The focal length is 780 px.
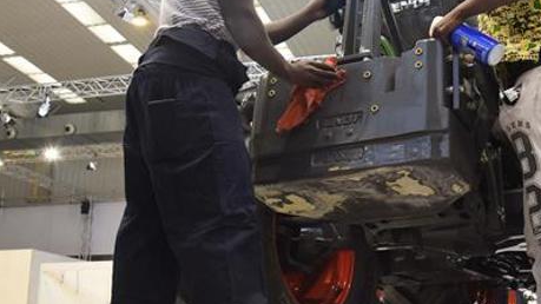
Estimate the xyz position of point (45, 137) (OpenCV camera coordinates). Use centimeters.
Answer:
(-630, -43, 2298)

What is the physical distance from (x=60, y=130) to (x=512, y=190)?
2153cm

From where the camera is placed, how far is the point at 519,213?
92.3 inches

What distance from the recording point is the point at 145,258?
2302 mm

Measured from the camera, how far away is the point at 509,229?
240 cm

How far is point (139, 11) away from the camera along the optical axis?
12.7 m

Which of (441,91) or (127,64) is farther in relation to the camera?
(127,64)

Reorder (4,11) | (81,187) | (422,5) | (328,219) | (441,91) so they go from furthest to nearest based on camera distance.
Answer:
(81,187)
(4,11)
(422,5)
(328,219)
(441,91)

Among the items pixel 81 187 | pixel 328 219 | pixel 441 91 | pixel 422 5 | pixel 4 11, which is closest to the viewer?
pixel 441 91

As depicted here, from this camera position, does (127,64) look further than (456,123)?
Yes

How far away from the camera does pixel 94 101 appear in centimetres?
2202

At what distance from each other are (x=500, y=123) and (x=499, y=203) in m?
0.27

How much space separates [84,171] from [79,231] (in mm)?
1948

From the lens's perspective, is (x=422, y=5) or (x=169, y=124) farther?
(x=422, y=5)

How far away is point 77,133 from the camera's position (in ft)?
74.5

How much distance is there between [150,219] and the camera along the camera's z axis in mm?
2319

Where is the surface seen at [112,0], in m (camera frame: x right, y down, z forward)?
(-2.34, -2.27, 11.98)

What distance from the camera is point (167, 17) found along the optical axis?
2.24 m

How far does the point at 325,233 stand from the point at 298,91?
2.28 ft

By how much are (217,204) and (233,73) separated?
1.28 feet

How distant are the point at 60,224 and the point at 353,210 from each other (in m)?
21.8

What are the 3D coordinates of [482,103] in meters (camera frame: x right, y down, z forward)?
(0.62, -0.14, 2.24)

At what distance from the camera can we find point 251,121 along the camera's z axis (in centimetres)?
249
